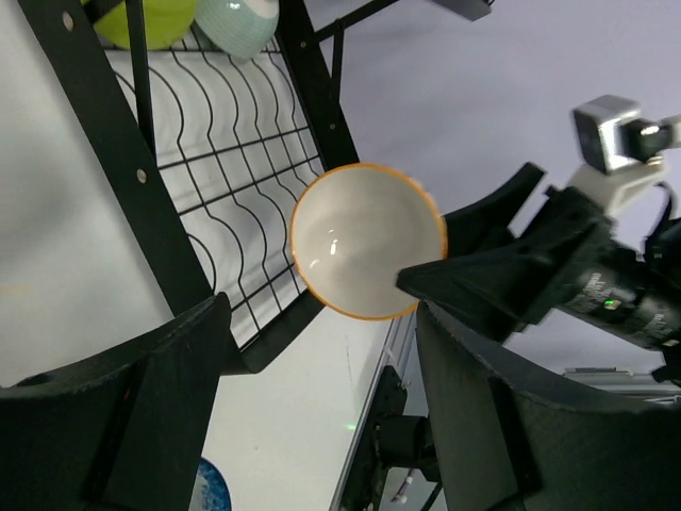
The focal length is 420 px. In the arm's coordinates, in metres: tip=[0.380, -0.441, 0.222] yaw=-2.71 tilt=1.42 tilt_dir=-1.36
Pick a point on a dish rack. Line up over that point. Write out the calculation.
Dish rack: pixel (209, 141)
Where the gripper would land: (54, 359)
Offset right in the image ≈ 0.062 m
Offset up in the image ≈ 0.198 m
Image right, in the arm's axes = (cos(yaw), sin(yaw)) = (cos(-2.71), sin(-2.71)) = (-0.908, -0.418)
Image up, in the arm's axes = (-sin(yaw), cos(yaw)) = (0.418, -0.908)
Move = offset right * image right + offset up * image up = 0.062 * (-0.908, -0.418) + 0.198 * (0.418, -0.908) = (0.026, -0.206) m
New position = tip + move = (0.380, -0.441) + (0.026, -0.206) = (0.406, -0.647) m
Distance to move = sqrt(0.026^2 + (-0.206)^2) = 0.208 m
Lined up before moving (within 0.02 m)? 0.208 >= 0.02, so no
